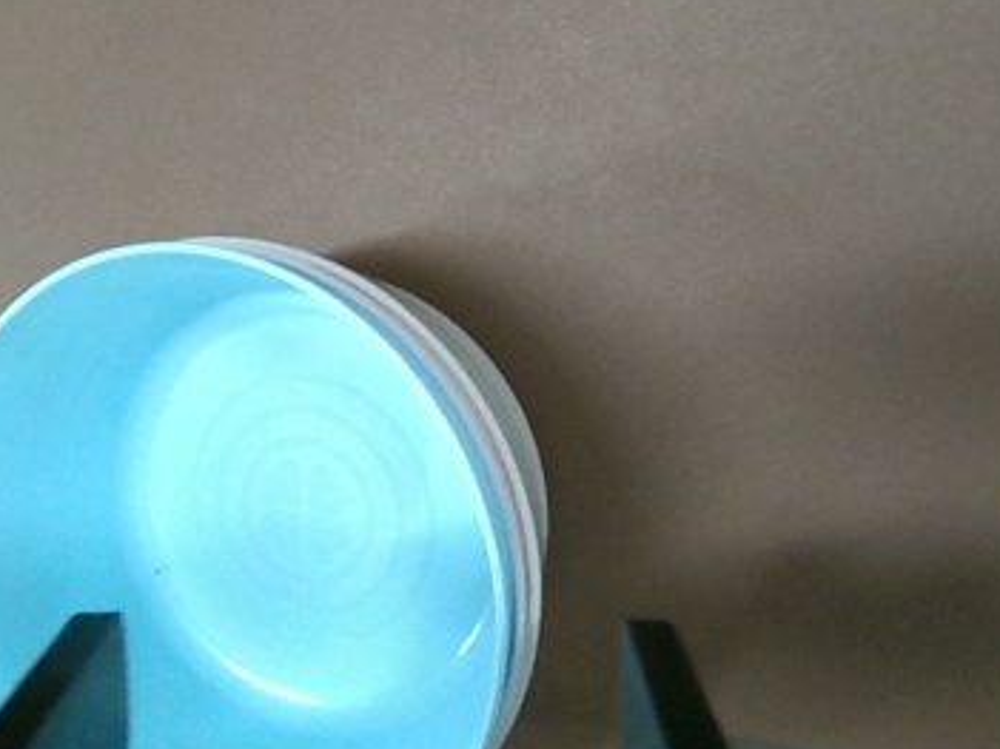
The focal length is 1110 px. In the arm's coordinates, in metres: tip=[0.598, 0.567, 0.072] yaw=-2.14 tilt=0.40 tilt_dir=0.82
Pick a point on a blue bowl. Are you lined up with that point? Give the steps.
Blue bowl: pixel (223, 445)
Going straight down, the gripper lands at: (523, 540)
Error right in the image ≈ -0.065 m
Error up in the image ≈ 0.016 m
Image right, in the arm's axes = (cos(yaw), sin(yaw)) = (cos(-2.14), sin(-2.14)) = (-0.539, -0.842)
Image up, in the arm's axes = (-sin(yaw), cos(yaw)) = (0.842, -0.539)
Move = error right × image right + error up × image up = -0.065 × (-0.539, -0.842) + 0.016 × (0.842, -0.539) = (0.049, 0.046) m
Goal = tip + move = (0.598, 0.567) + (0.049, 0.046) = (0.647, 0.613) m
Distance to move = √(0.049² + 0.046²) = 0.067 m
Lined up (within 0.02 m)? 0.067 ≥ 0.02, so no
